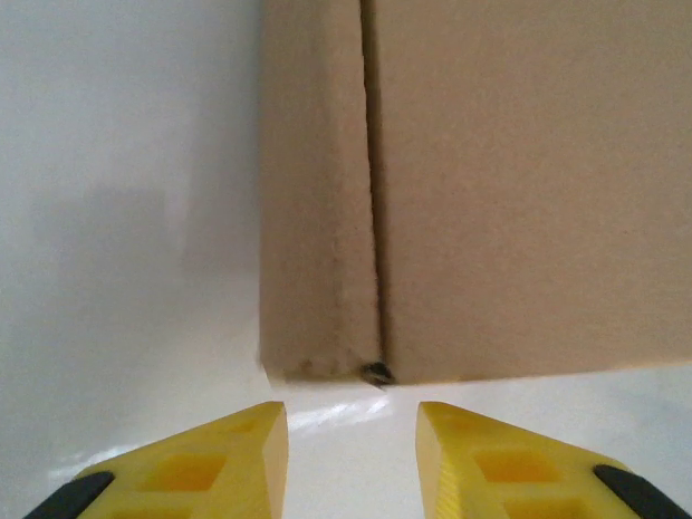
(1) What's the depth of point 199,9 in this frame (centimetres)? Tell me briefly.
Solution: Looking through the camera, point 199,9 is about 13.5 centimetres away.
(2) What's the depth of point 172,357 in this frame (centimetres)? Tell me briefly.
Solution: Looking through the camera, point 172,357 is about 13.7 centimetres away.
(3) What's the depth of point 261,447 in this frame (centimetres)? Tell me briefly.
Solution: Looking through the camera, point 261,447 is about 7.1 centimetres away.
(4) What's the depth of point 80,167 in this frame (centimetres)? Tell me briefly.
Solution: Looking through the camera, point 80,167 is about 12.3 centimetres away.
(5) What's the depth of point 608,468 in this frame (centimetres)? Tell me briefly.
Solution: Looking through the camera, point 608,468 is about 6.3 centimetres away.
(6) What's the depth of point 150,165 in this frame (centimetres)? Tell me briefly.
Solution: Looking through the camera, point 150,165 is about 13.1 centimetres away.
